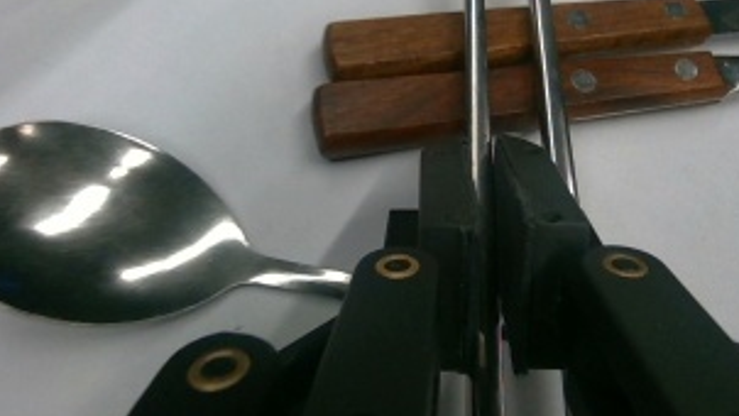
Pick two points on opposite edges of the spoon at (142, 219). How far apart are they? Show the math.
Actual span ≈ 3.3 cm
Opposite edges: (120, 322), (158, 150)
Span in the image = sqrt((158 - 120)^2 + (322 - 150)^2) = 176 px
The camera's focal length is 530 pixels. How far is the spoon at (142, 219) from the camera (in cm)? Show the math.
Depth = focal length * actual span / span in the image = 530 * 3.3 / 176 = 9.9 cm
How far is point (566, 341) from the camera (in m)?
0.076
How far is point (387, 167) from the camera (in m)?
0.122
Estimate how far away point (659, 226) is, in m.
0.122
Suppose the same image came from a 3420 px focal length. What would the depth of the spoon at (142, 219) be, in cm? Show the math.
Depth = focal length * actual span / span in the image = 3420 * 3.3 / 176 = 64.1 cm
